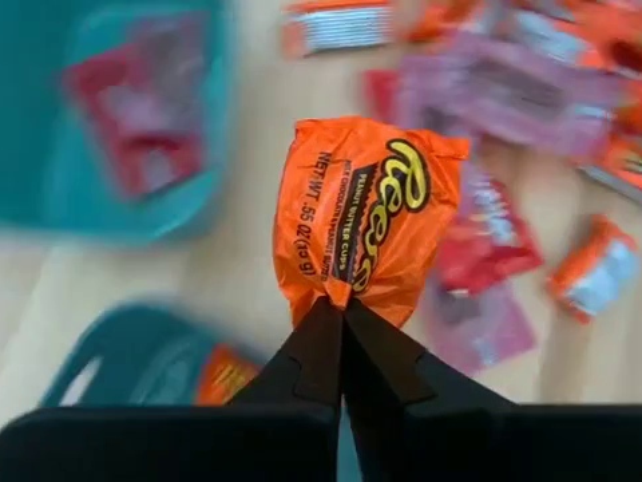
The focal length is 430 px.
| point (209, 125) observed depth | 30cm |
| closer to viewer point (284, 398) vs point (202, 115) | point (284, 398) |
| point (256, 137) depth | 30cm |
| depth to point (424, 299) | 28cm |
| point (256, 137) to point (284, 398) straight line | 26cm |
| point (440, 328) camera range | 27cm |
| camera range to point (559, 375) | 27cm |
